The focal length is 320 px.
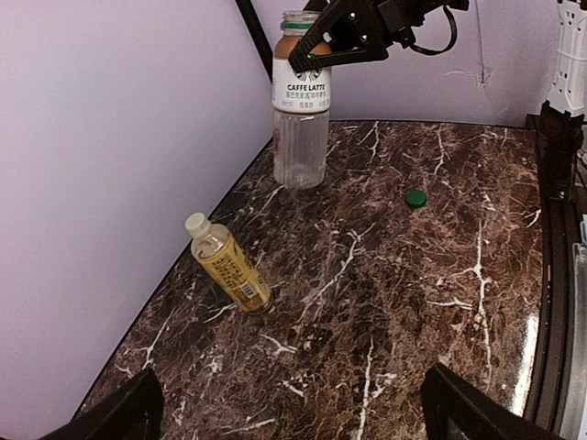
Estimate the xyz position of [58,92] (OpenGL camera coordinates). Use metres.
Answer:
(-0.415, 0.235, -0.436)

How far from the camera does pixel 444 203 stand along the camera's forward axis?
537 mm

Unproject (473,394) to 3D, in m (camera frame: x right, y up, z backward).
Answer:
(0.050, -0.046, -0.064)

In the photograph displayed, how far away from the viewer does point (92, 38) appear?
1.516 feet

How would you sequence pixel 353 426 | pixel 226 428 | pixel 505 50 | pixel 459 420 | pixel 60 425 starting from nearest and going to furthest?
1. pixel 459 420
2. pixel 353 426
3. pixel 226 428
4. pixel 60 425
5. pixel 505 50

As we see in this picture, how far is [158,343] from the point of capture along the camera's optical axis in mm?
545

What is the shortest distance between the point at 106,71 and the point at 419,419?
782mm

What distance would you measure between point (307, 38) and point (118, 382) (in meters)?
0.646

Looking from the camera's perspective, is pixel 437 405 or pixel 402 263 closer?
pixel 437 405

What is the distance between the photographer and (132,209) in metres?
0.610

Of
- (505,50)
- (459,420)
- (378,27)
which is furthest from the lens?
(505,50)

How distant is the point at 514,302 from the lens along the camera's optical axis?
0.364 metres

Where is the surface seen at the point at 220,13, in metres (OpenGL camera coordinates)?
(-0.177, 0.563, -0.713)

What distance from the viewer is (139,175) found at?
0.615 metres

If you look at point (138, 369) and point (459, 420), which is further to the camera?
point (138, 369)

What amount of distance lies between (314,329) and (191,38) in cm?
69.9

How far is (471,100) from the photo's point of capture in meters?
0.681

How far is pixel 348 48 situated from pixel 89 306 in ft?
2.076

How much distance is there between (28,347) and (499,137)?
1087 mm

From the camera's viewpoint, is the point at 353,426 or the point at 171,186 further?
the point at 171,186

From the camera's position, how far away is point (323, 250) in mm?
567

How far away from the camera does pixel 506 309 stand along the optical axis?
1.192 ft

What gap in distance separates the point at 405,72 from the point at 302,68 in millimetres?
661
